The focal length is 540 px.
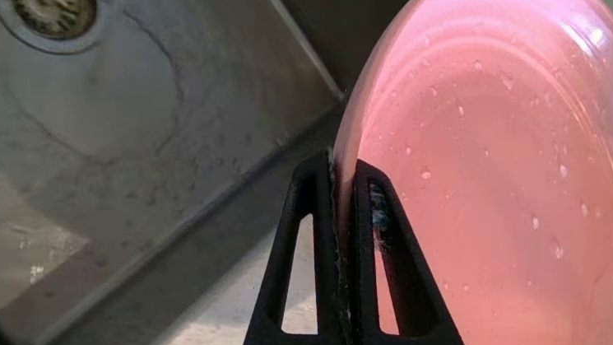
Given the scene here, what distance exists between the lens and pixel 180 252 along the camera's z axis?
1.738 ft

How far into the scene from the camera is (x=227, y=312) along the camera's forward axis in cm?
36.1

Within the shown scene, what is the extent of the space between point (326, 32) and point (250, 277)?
0.384 metres

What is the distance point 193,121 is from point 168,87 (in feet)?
0.148

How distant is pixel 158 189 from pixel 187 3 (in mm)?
219

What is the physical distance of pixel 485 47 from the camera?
0.216 m

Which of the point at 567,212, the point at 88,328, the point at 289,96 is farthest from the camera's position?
the point at 289,96

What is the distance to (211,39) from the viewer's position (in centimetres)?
62.2

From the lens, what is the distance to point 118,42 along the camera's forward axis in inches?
22.13

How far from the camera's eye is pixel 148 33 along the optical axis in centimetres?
58.1

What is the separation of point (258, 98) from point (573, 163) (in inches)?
17.67

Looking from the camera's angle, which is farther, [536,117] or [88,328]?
[88,328]

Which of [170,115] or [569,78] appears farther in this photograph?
[170,115]

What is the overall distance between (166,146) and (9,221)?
6.65 inches

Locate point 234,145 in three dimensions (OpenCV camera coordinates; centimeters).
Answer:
(-8.1, -3.1, 60.9)

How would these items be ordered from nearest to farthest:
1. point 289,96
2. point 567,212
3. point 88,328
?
point 567,212 < point 88,328 < point 289,96

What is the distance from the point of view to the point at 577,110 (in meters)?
0.234

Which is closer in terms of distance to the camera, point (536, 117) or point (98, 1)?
point (536, 117)

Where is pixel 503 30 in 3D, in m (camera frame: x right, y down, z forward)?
(0.077, -0.055, 0.214)

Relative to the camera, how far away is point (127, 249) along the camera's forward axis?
20.51 inches

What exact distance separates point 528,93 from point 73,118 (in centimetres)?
43.5

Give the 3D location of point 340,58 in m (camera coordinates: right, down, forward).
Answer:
(0.041, -0.141, 0.674)

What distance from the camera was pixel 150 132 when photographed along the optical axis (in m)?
0.560
